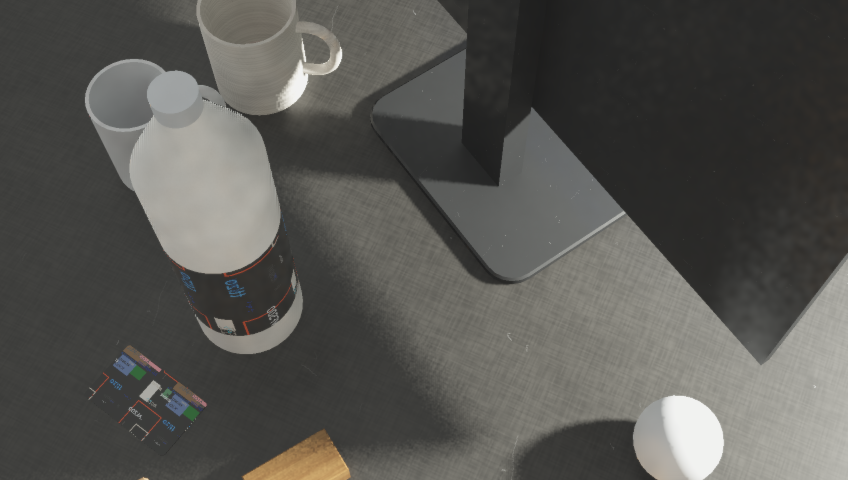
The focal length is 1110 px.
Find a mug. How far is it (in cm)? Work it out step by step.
Pixel: (265, 63)
Endpoints: (209, 57), (341, 57)
Size in the image = 341 - 209 = 132 px
Real size: about 11.4 cm
Distance = focal length * real size / size in the image = 1110 * 11.4 / 132 = 95.9 cm
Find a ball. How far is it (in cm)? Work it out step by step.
Pixel: (678, 439)
Endpoints: (633, 438), (722, 438)
Size in the image = 722 - 633 = 89 px
Real size: about 6.4 cm
Distance = focal length * real size / size in the image = 1110 * 6.4 / 89 = 79.8 cm
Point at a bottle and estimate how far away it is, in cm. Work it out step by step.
Pixel: (217, 216)
Endpoints: (158, 239), (273, 183)
Size in the image = sqrt((273 - 158)^2 + (239 - 183)^2) = 128 px
Real size: about 8.6 cm
Distance = focal length * real size / size in the image = 1110 * 8.6 / 128 = 74.6 cm
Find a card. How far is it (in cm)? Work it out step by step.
Pixel: (146, 400)
Endpoints: (124, 426), (166, 372)
Size in the image = sqrt((166 - 124)^2 + (426 - 372)^2) = 68 px
Real size: about 5.3 cm
Distance = focal length * real size / size in the image = 1110 * 5.3 / 68 = 86.5 cm
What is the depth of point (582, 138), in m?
0.828
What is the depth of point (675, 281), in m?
0.928
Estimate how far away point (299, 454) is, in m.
0.838
